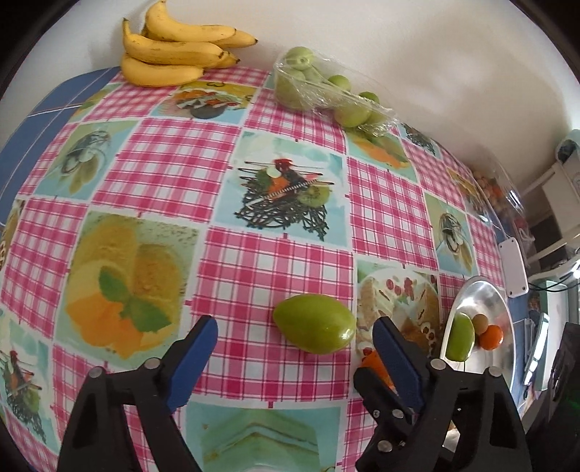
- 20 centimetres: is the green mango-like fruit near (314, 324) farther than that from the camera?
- no
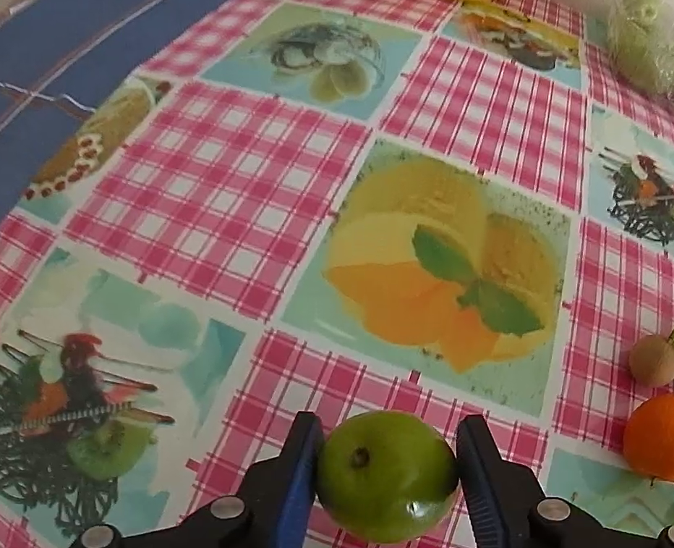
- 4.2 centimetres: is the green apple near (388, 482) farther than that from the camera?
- yes
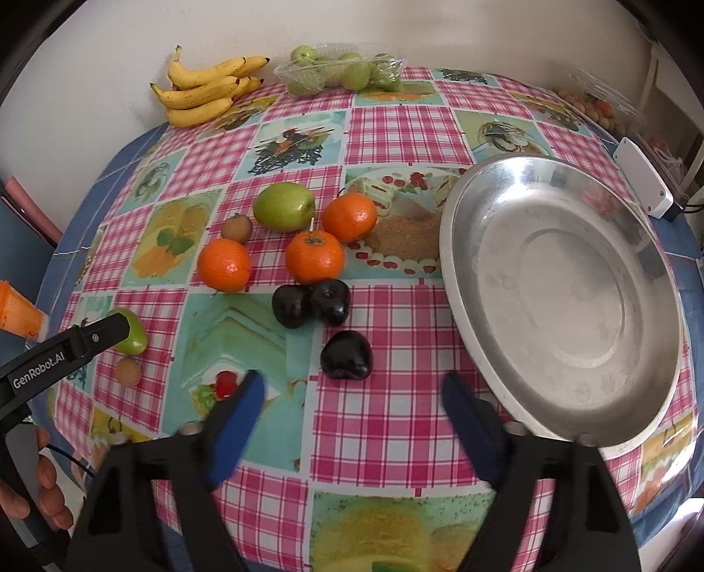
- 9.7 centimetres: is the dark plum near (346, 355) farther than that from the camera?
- yes
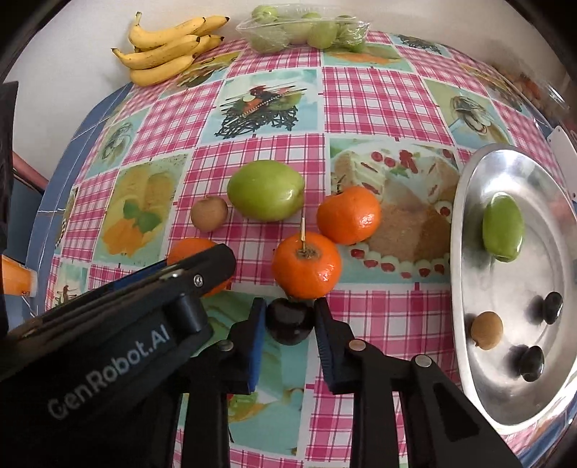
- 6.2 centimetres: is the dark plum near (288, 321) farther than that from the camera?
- yes
